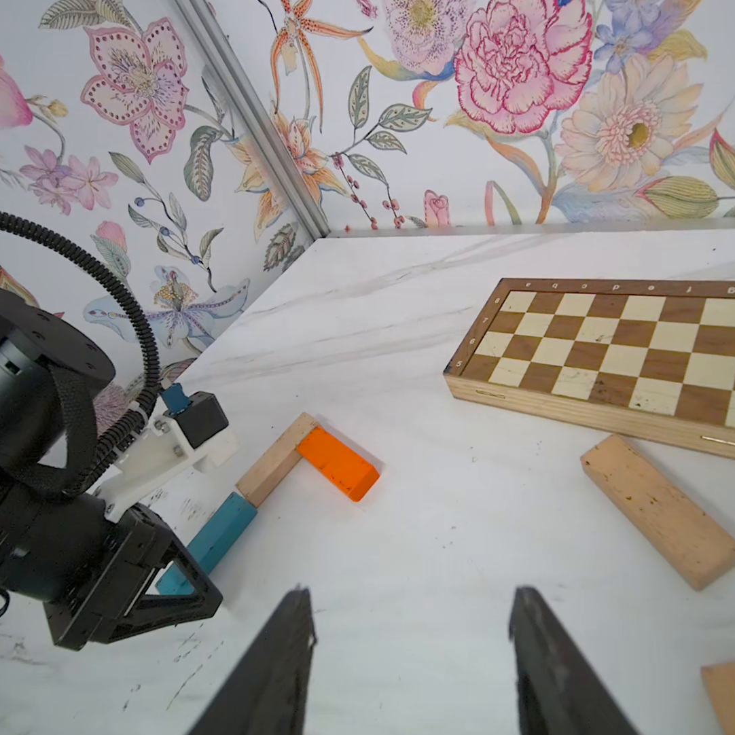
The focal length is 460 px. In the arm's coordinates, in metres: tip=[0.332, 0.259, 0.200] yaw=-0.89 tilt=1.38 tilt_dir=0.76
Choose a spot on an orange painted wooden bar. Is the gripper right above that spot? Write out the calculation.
Orange painted wooden bar: at (338, 460)
Where the gripper would land: below the picture
Offset right in the picture ≈ -0.138 m
Offset up in the picture ≈ 0.212 m
Picture right, in the arm's axes = (cos(yaw), sin(yaw)) = (cos(-0.89), sin(-0.89)) = (0.629, -0.777)
Picture up, in the arm's axes = (-sin(yaw), cos(yaw)) = (0.777, 0.629)
Move = offset right * picture right + offset up * picture up = -0.138 * (0.629, -0.777) + 0.212 * (0.777, 0.629) = (0.078, 0.241) m
Target = tip + move = (0.332, 0.259) + (0.078, 0.241) = (0.410, 0.500) m
Length of the move = sqrt(0.078^2 + 0.241^2) = 0.253 m
Lined up (within 0.02 m)? 0.253 >= 0.02, so no
